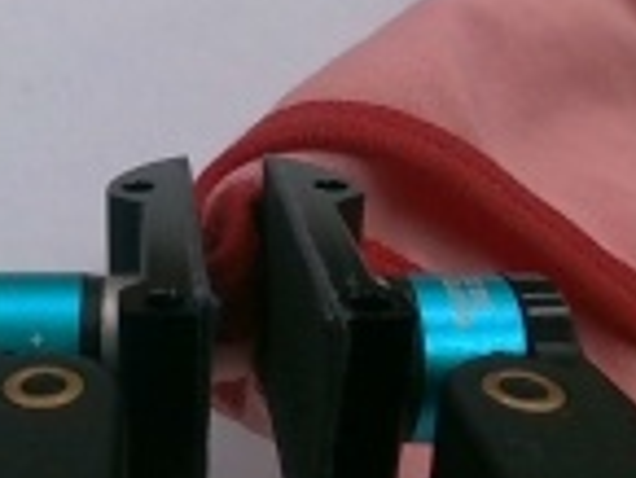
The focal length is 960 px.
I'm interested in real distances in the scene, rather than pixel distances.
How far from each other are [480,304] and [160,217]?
0.109 feet

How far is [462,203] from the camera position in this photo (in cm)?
14.7

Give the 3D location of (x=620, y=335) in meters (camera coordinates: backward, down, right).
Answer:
(-0.156, 0.015, 0.045)

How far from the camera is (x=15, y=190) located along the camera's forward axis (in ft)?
0.561

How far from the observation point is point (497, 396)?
7.8cm

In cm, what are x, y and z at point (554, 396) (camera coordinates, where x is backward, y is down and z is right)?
(-7.9, 1.2, 1.8)

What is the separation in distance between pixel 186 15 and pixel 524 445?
0.524 ft

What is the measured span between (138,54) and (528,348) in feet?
0.439

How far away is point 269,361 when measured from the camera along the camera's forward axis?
10.7 centimetres

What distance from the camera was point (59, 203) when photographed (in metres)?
0.171

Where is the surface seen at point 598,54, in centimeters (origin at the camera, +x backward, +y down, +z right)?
(-20.6, -3.7, 5.5)

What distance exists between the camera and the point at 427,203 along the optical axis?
0.147 m

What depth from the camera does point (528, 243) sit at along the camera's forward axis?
0.494ft

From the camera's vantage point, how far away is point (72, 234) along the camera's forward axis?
0.551 feet

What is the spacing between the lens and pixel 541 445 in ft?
0.238
